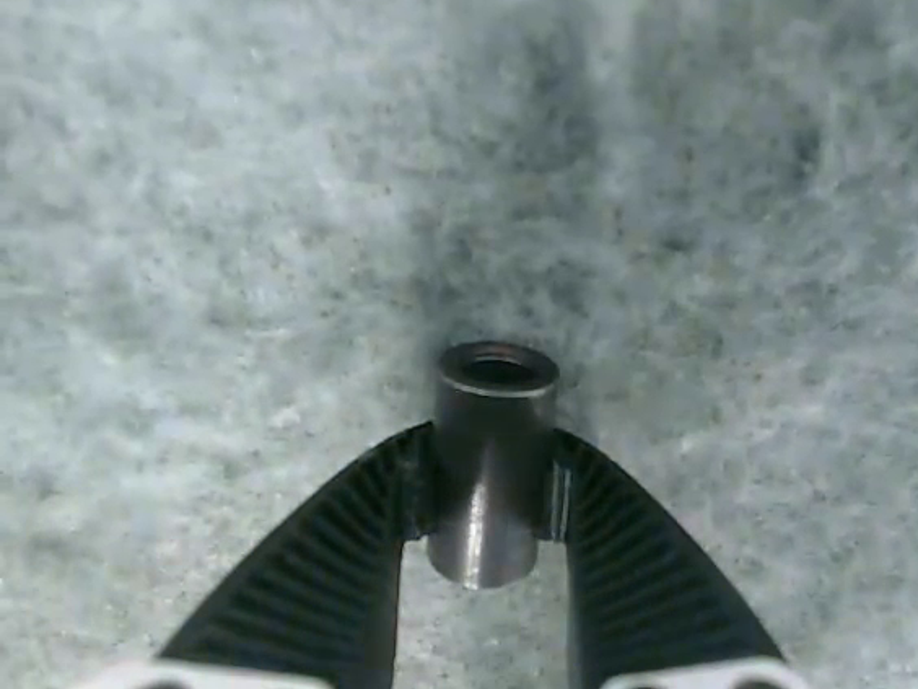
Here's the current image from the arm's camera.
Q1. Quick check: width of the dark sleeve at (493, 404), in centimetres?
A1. around 1.8 centimetres

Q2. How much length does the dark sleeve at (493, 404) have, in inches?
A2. around 1.5 inches

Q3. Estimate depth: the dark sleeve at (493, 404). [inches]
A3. around 4.1 inches

